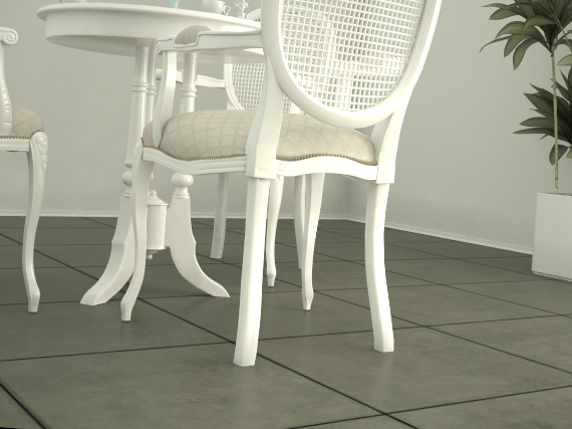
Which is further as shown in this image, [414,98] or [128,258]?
[414,98]

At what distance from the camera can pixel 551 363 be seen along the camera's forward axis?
216 cm

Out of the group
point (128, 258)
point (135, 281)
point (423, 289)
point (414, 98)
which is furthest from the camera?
point (414, 98)

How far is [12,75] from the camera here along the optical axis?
4773mm

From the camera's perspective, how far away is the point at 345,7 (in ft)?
6.45

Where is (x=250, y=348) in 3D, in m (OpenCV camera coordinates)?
(-0.08, 0.29, 1.98)

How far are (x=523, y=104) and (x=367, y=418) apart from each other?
10.9 feet

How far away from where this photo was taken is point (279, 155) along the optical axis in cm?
201

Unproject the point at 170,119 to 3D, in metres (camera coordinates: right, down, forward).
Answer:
(-0.29, -0.24, 2.24)

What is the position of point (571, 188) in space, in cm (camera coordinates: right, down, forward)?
(143, -13, 435)

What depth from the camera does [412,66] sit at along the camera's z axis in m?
2.10

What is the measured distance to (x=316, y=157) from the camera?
2.05 m

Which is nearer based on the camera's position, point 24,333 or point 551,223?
point 24,333

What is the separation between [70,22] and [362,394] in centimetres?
133

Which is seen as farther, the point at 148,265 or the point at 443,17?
the point at 443,17

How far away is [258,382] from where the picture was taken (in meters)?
1.86

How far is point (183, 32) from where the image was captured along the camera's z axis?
2.08 meters

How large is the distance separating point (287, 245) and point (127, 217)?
5.53ft

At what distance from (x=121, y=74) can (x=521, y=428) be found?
3889 mm

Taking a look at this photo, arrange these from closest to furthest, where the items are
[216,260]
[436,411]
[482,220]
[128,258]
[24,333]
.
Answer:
1. [436,411]
2. [24,333]
3. [128,258]
4. [216,260]
5. [482,220]

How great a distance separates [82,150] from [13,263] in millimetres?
1879

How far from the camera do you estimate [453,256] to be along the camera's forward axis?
4.24 meters

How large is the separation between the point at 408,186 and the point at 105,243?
7.14ft
